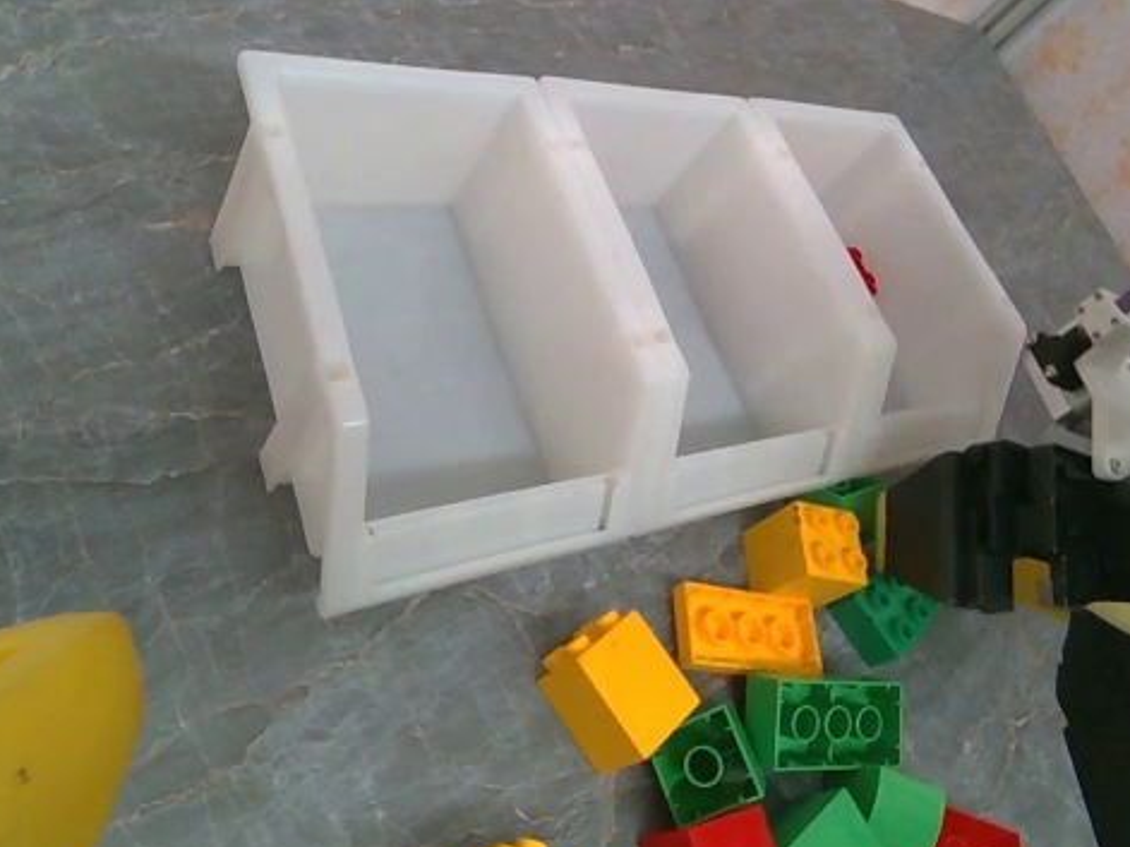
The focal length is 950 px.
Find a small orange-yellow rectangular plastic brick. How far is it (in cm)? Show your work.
Pixel: (732, 629)
Endpoints: (747, 671), (749, 592)
Span in pixels = √((749 − 747)² + (671 − 592)²) = 79 px
True span ≈ 3.1 cm
Depth = focal length × true span / span in pixels = 950 × 3.1 / 79 = 37.3 cm
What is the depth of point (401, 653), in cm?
31.5
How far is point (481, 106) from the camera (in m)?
0.371
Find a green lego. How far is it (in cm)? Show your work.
Pixel: (884, 617)
Endpoints: (867, 588), (911, 646)
Span in pixels = √((911 − 867)² + (646 − 588)²) = 73 px
True span ≈ 3.0 cm
Depth = focal length × true span / span in pixels = 950 × 3.0 / 73 = 39.0 cm
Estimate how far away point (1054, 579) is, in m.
0.343
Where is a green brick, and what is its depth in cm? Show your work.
Pixel: (706, 771)
Endpoints: (660, 785), (749, 748)
Span in pixels = √((749 − 660)² + (785 − 748)²) = 96 px
True span ≈ 3.4 cm
Depth = focal length × true span / span in pixels = 950 × 3.4 / 96 = 33.6 cm
